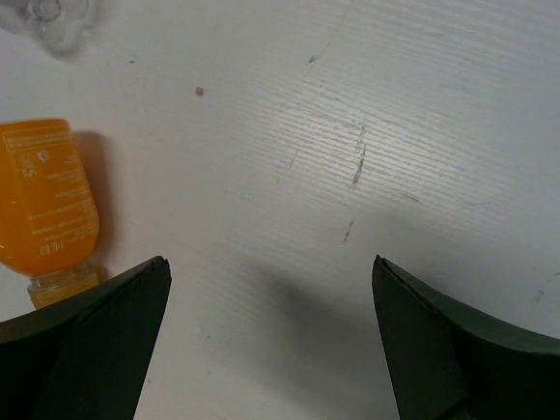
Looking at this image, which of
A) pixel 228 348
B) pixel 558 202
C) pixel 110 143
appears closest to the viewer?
pixel 558 202

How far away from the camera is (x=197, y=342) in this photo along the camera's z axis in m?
0.246

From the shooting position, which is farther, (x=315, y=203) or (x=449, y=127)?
(x=315, y=203)

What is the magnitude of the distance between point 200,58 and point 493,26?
16.6 centimetres

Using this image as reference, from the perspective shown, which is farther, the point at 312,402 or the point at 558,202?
the point at 312,402

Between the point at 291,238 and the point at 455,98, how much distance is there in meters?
0.117

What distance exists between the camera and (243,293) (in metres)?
0.235

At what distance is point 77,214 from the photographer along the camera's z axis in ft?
0.721

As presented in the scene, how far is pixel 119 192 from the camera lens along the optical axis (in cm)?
26.1

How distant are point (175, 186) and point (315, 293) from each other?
11.3cm

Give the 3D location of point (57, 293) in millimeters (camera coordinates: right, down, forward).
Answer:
(-140, 52, 236)

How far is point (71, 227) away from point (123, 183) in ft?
0.172

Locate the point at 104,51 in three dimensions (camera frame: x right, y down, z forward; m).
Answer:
(-0.120, -0.108, 0.262)

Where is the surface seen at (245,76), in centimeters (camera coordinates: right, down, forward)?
(-2.1, -8.0, 23.1)

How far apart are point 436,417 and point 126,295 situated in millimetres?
87

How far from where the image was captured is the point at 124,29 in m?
0.256

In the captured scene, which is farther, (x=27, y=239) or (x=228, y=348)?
(x=228, y=348)

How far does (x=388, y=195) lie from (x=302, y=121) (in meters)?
0.065

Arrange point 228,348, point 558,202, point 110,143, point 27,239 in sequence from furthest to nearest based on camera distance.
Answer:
point 110,143 → point 228,348 → point 27,239 → point 558,202

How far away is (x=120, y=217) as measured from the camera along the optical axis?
0.858ft

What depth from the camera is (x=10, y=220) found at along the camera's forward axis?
20.8 cm

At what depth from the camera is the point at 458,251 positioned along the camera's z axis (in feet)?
0.649

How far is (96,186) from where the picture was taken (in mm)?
267
